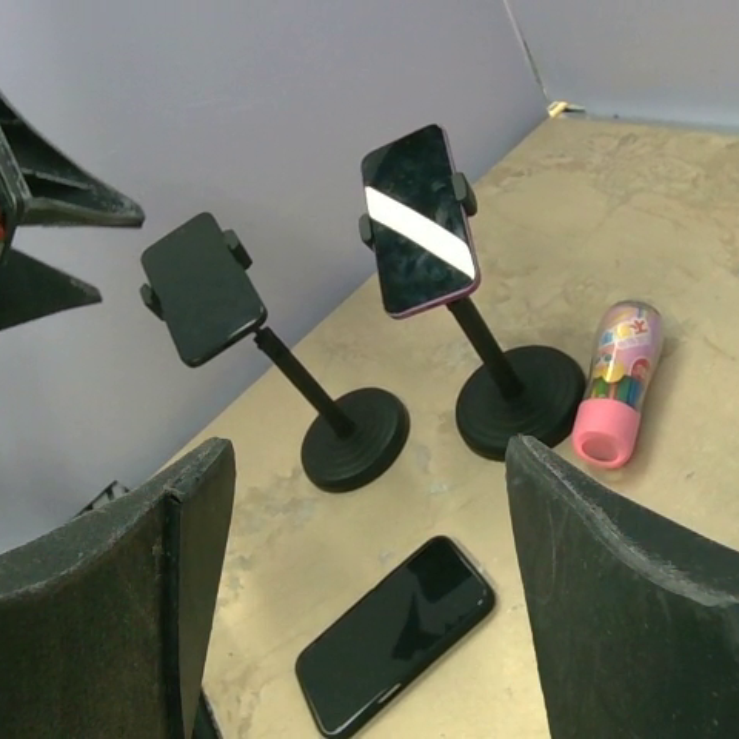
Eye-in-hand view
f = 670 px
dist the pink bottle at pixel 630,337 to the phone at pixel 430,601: 239 millimeters.
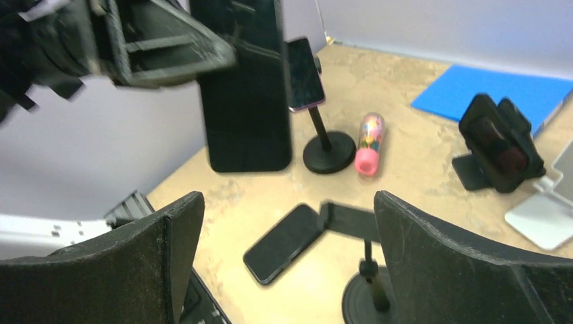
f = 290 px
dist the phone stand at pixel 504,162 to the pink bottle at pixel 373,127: 226 millimeters.
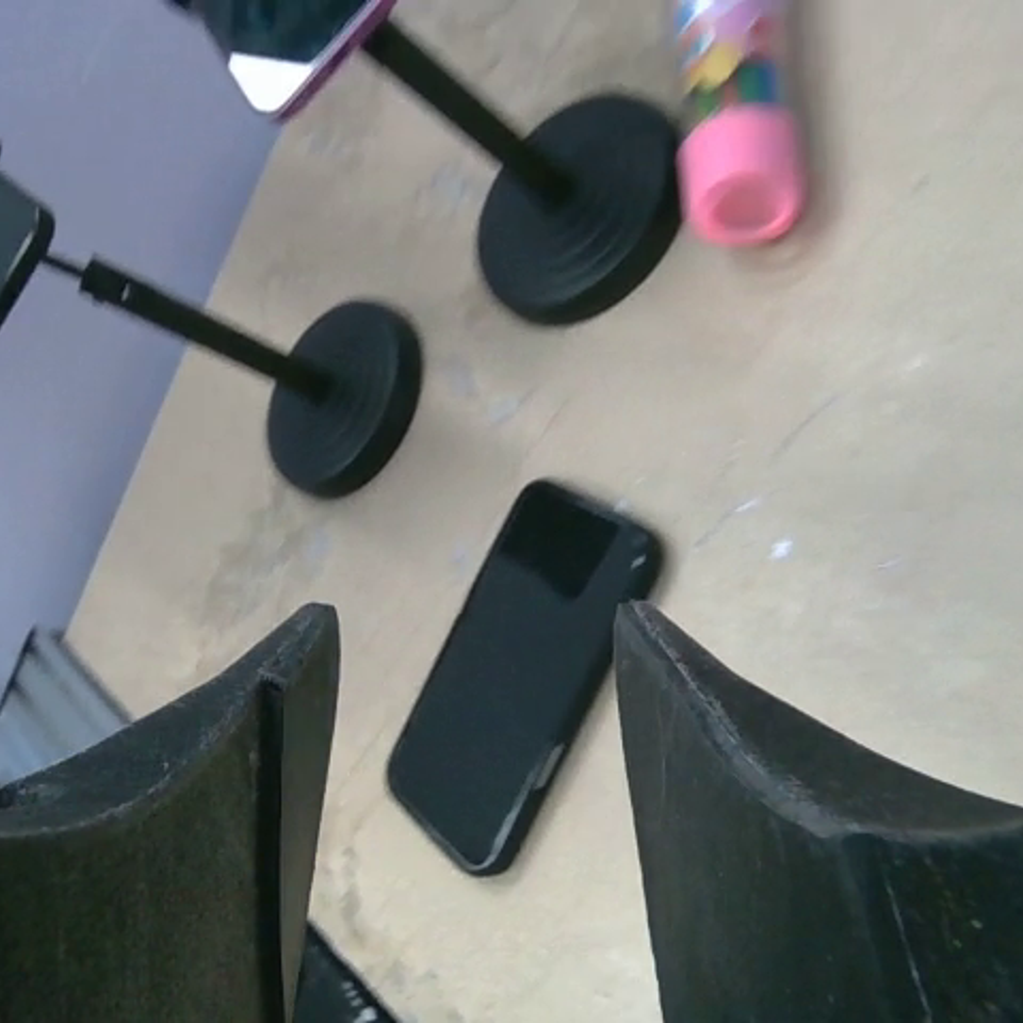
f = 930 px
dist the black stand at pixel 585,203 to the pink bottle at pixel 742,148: 91 millimeters.
